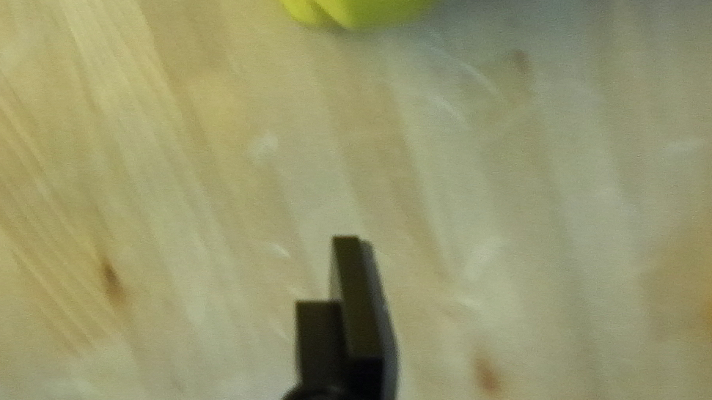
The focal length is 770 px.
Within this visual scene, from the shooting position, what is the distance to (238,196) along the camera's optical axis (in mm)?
316

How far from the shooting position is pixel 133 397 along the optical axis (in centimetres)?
32.4

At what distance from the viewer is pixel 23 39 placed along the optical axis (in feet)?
0.941

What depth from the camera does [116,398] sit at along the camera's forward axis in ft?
1.060

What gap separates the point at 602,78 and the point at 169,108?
7.08 inches

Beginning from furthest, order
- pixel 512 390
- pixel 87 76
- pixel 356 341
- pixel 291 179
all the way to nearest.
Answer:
pixel 512 390 → pixel 291 179 → pixel 87 76 → pixel 356 341

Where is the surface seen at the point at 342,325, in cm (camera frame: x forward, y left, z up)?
(13.3, 0.2, -2.2)

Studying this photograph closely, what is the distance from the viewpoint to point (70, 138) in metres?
0.297

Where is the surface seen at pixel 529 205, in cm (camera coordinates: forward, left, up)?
(34.4, -7.4, -0.3)

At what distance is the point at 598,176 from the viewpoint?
0.347 metres

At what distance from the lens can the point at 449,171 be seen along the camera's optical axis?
0.333 meters

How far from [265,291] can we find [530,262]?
118mm

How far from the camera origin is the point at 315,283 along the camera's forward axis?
331 millimetres

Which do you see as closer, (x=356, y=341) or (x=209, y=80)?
(x=356, y=341)

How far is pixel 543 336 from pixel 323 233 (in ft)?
0.377

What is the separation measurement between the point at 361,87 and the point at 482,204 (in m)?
0.073

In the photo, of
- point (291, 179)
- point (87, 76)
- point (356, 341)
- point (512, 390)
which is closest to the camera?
point (356, 341)

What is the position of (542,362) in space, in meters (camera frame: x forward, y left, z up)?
(0.361, -0.085, -0.075)

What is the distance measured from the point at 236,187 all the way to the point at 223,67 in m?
0.048

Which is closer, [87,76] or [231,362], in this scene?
[87,76]

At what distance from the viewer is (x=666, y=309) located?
0.368 m

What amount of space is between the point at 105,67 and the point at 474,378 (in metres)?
0.211
